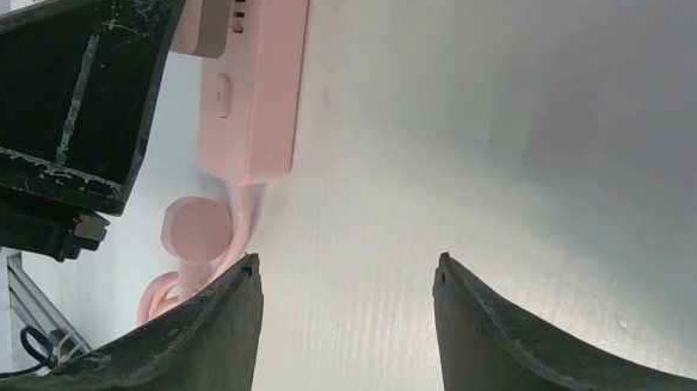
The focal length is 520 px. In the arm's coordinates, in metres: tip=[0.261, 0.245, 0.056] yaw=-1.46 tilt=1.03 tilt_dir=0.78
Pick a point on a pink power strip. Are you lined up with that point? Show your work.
Pink power strip: pixel (253, 78)
Going straight down, the gripper lands at: (453, 237)
Offset right in the image: about -0.087 m
Offset up in the image: about 0.060 m
Image right, in the arm's axes = (cos(yaw), sin(yaw)) = (cos(-1.46), sin(-1.46)) = (0.111, -0.994)
Image up, in the arm's axes = (-sin(yaw), cos(yaw)) = (0.994, 0.111)
Move = offset right * image right + offset up * image up = -0.087 * (0.111, -0.994) + 0.060 * (0.994, 0.111) = (0.050, 0.093) m
Target = tip + move = (0.261, 0.245) + (0.050, 0.093) = (0.311, 0.338) m
Length of the move = sqrt(0.050^2 + 0.093^2) = 0.106 m
Lined up (within 0.02 m)? 0.106 >= 0.02, so no
